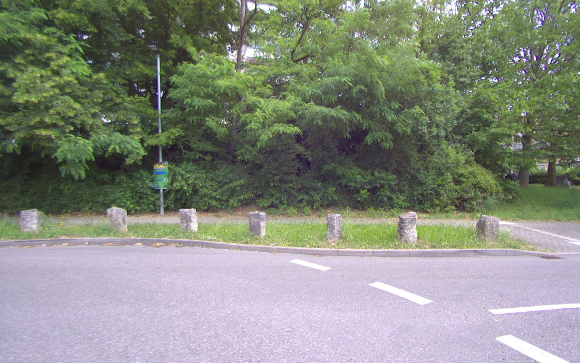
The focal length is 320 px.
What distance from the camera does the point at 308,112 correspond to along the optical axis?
33.4 ft

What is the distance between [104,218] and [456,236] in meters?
10.2

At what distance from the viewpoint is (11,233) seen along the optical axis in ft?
26.9

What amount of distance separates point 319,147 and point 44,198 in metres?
10.4

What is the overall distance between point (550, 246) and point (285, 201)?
28.1 feet

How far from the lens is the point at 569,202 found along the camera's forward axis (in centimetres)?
1472

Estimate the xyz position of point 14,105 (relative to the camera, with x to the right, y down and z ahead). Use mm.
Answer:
(-9886, -2623, 11656)

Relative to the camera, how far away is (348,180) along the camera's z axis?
12.5m

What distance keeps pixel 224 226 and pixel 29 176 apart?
869 centimetres

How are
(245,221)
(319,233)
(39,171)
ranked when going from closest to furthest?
(319,233) → (245,221) → (39,171)

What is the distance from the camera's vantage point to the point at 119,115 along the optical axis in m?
11.6

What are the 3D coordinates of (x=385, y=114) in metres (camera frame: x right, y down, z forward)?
(3.36, -2.25, 11.11)

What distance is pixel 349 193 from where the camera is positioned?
13.3 meters

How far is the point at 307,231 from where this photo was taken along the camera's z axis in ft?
25.7

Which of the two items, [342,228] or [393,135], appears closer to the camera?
[342,228]

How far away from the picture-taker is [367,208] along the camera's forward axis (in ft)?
41.6

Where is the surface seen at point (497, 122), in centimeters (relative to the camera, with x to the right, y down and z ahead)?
(891, -242, 1344)

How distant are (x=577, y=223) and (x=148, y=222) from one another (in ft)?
46.6

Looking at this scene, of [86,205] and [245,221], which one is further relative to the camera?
[86,205]

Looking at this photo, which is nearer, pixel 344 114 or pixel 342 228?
pixel 342 228

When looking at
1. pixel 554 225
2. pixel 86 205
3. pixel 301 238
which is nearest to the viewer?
pixel 301 238

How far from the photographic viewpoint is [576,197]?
14.8 meters

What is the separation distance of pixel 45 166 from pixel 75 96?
3919mm
